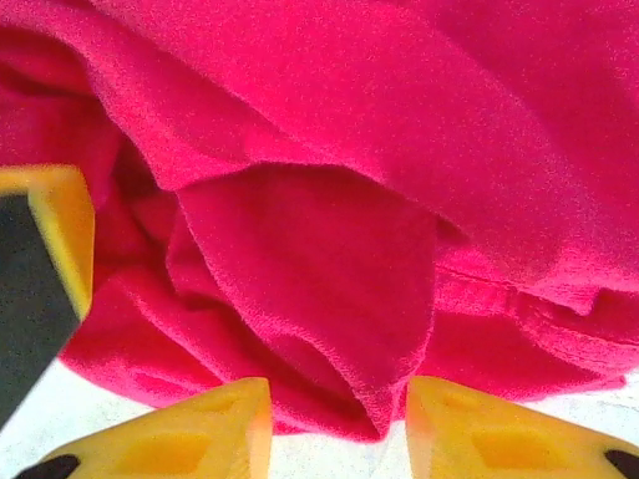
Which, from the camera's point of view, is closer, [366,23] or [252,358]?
[366,23]

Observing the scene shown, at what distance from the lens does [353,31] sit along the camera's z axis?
91mm

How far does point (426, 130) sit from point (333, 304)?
0.047 metres

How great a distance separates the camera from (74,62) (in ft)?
0.450

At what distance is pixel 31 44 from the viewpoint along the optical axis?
0.440 ft

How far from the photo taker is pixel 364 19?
0.296ft

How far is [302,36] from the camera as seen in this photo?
3.62 inches

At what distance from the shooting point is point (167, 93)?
107 mm

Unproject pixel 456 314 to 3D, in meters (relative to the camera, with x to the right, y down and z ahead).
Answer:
(0.038, 0.020, 0.134)

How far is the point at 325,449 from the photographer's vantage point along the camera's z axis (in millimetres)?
181

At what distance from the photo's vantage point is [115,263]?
149 mm

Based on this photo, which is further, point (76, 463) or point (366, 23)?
point (366, 23)

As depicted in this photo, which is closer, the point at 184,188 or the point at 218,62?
the point at 218,62

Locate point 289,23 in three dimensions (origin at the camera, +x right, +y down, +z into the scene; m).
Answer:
(-0.006, -0.042, 0.092)

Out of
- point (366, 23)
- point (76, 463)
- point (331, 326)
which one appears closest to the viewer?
point (76, 463)

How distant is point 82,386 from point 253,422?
0.197m

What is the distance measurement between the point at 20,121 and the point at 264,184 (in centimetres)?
7.3

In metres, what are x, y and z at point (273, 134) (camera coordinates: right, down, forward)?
(-0.010, -0.022, 0.103)

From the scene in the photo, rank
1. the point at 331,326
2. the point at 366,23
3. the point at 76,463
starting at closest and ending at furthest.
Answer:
1. the point at 76,463
2. the point at 366,23
3. the point at 331,326

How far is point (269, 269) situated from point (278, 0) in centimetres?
6.0

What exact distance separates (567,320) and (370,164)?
0.064m

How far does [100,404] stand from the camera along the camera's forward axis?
0.236 meters
